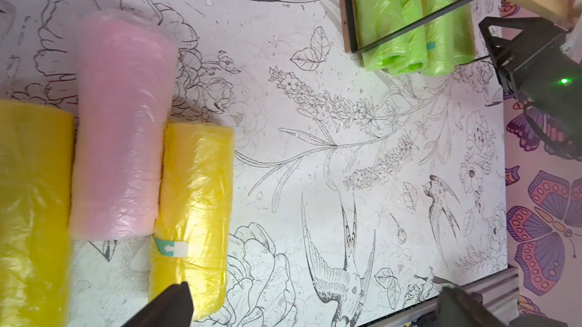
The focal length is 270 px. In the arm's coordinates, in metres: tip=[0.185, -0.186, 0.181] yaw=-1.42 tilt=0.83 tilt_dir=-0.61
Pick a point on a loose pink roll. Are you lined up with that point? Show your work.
Loose pink roll: at (120, 124)
Where the gripper would land if it went straight down: (213, 237)
Error right in the picture ≈ -0.060 m
Error up in the picture ≈ 0.074 m
Picture right, in the arm's axes = (cos(yaw), sin(yaw)) = (cos(-1.42), sin(-1.42)) = (0.150, -0.989)
Picture up, in the arm's axes = (-sin(yaw), cos(yaw)) = (0.989, 0.150)
Move = error right × picture right + error up × picture up = -0.060 × (0.150, -0.989) + 0.074 × (0.989, 0.150) = (0.064, 0.070) m
New position = tip + move = (0.185, -0.186) + (0.064, 0.070) = (0.249, -0.116) m
Length of the move = √(0.064² + 0.070²) = 0.095 m
Lined up (within 0.02 m)? 0.095 ≥ 0.02, so no
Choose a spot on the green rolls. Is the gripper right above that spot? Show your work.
Green rolls: at (407, 9)
Where the gripper would land if it went straight down: (213, 237)
Error right in the picture ≈ 0.227 m
Error up in the picture ≈ 0.243 m
Picture right, in the arm's axes = (cos(yaw), sin(yaw)) = (cos(-1.42), sin(-1.42)) = (0.150, -0.989)
Picture up, in the arm's axes = (-sin(yaw), cos(yaw)) = (0.989, 0.150)
Move = error right × picture right + error up × picture up = 0.227 × (0.150, -0.989) + 0.243 × (0.989, 0.150) = (0.274, -0.188) m
New position = tip + move = (0.185, -0.186) + (0.274, -0.188) = (0.459, -0.374) m
Length of the move = √(0.274² + (-0.188)²) = 0.332 m
Lined up (within 0.02 m)? 0.332 ≥ 0.02, so no
